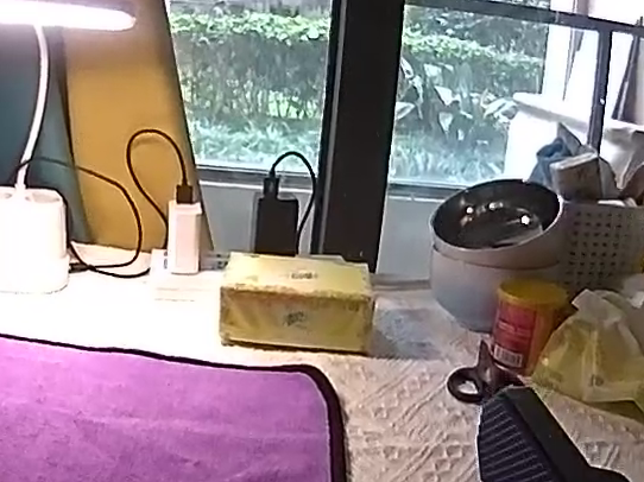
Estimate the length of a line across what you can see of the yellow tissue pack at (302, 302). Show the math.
Real span ≈ 11.8 cm
Edges: (220, 297), (372, 307)
Span in pixels = √((372 - 220)² + (307 - 297)²) = 152 px
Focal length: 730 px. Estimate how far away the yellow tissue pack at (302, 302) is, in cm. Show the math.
Distance = focal length · real span / span in pixels = 730 · 11.8 / 152 = 56.7 cm
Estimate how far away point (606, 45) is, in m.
2.279
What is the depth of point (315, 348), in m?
0.568
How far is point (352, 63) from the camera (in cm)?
79.6
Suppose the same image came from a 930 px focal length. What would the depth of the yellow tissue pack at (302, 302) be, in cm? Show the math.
Distance = focal length · real span / span in pixels = 930 · 11.8 / 152 = 72.2 cm
